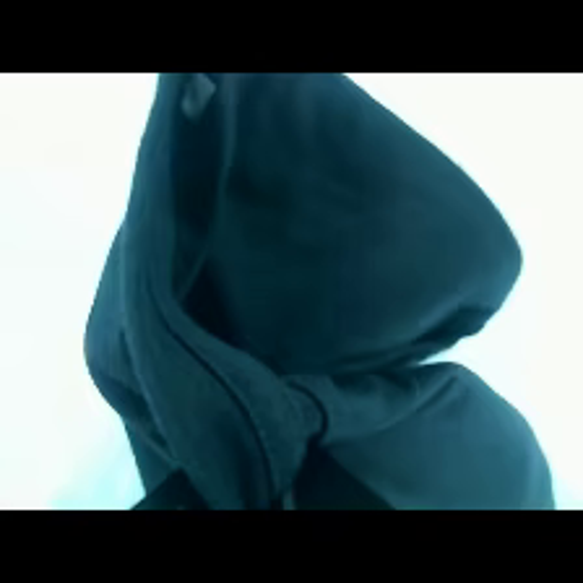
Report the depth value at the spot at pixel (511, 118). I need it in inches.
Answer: The depth is 17.4 in.
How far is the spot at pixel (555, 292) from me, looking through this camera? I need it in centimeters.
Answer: Roughly 40.9 cm.
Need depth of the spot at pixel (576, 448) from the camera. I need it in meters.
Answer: I'd say 0.389 m.
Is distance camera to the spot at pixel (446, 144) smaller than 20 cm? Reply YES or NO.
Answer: NO
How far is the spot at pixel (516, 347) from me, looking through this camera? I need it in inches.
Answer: Around 16.2 in.
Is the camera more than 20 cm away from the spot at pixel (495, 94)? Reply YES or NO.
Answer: YES
